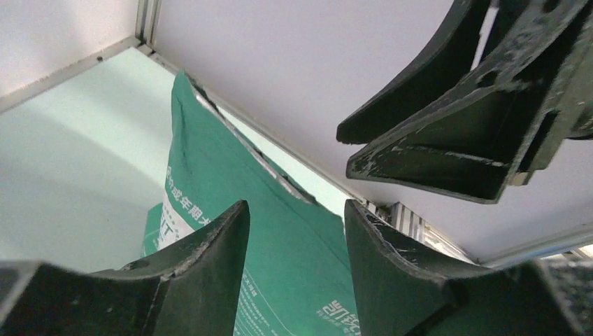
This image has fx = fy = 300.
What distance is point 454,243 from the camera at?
About 80.3 centimetres from the camera.

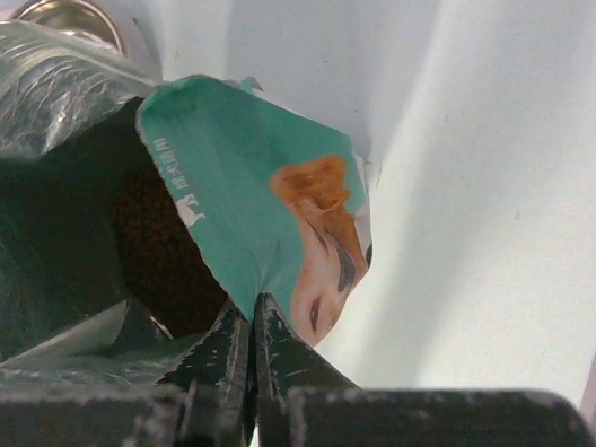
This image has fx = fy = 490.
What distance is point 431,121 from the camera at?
About 49.6 centimetres from the camera.

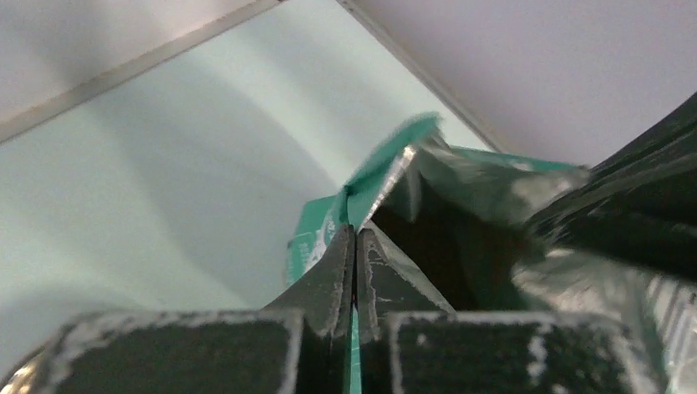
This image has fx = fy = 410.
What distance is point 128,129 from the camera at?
About 48.5 centimetres from the camera.

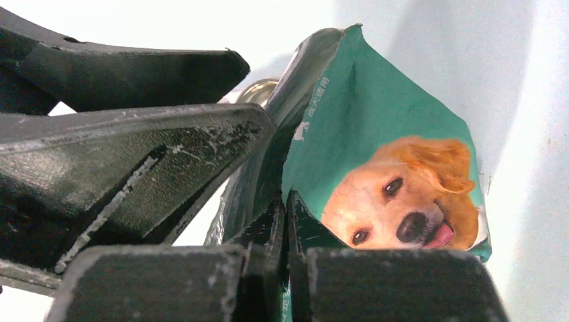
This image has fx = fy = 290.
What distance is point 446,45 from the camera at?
About 40.7 centimetres from the camera.

